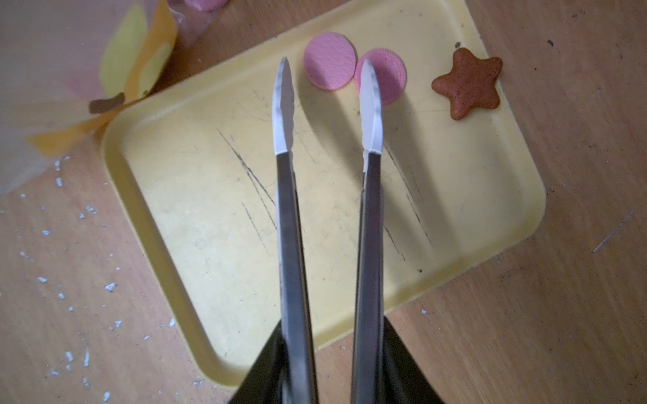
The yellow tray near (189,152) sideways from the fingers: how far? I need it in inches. 4.5 to the left
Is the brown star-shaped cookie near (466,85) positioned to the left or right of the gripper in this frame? right
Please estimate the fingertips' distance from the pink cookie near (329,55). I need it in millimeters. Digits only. 184
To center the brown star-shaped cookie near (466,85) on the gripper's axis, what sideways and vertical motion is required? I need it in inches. 4.3 to the right / 3.3 up
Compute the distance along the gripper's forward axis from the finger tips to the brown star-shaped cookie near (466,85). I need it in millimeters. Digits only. 137
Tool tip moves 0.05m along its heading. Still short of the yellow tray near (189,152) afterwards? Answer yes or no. yes
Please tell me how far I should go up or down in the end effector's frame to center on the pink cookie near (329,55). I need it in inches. 4.1 up
